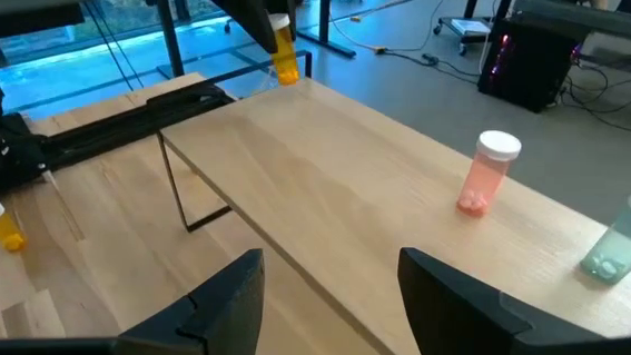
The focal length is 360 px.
Supposing the image were spun a quarter turn twice, would the pink bottle located at (x=498, y=144) lie to the left or right of the cap located at (x=279, y=20)? left
Scanning the image right to left, which of the pink bottle located at (x=498, y=144) or the cap located at (x=279, y=20) would the arm reach last? the cap
Sweeping a ruler's edge bottom-to-top across the picture, which object does it meet first, the cap located at (x=279, y=20) or the pink bottle located at (x=498, y=144)? the pink bottle
To make 'the pink bottle located at (x=498, y=144) is ___ the camera than the cap located at (x=279, y=20)' true, which would you put in the blank, farther from or closer to? closer to
If the cap located at (x=279, y=20) were perfectly sharp in this shot, would any blur on the pink bottle located at (x=498, y=144) come from it being behind the focus or in front of the focus? in front of the focus
